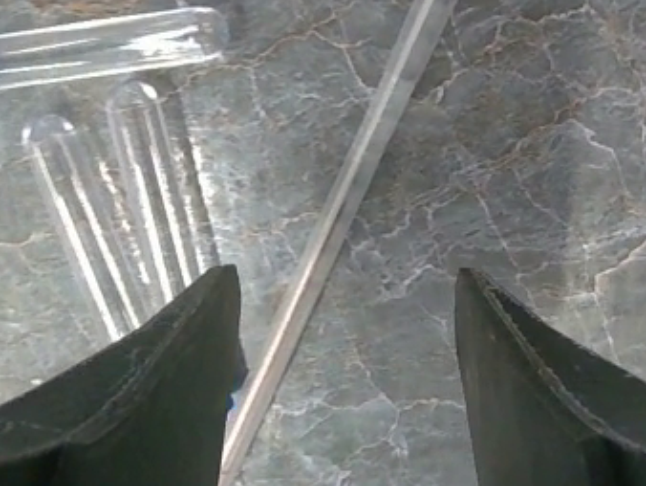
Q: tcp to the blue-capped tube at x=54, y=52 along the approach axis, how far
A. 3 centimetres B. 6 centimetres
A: B.
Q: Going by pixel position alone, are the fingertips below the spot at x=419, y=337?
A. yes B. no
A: B.
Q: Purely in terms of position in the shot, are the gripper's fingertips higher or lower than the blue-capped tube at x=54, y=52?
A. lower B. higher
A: A.
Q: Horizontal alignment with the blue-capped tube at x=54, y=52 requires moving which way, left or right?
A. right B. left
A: B.
